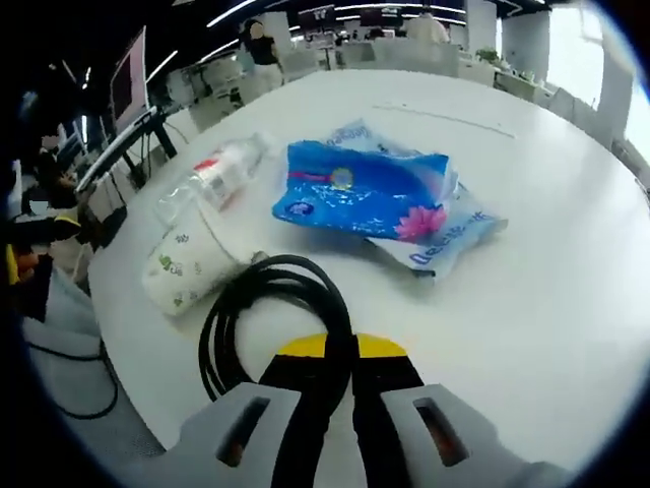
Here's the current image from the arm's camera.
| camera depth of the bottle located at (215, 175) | 19 cm |
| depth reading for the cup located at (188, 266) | 11 cm |
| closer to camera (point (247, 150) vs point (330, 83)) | point (247, 150) |
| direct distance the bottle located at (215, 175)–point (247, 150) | 5 cm |
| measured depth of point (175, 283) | 11 cm |
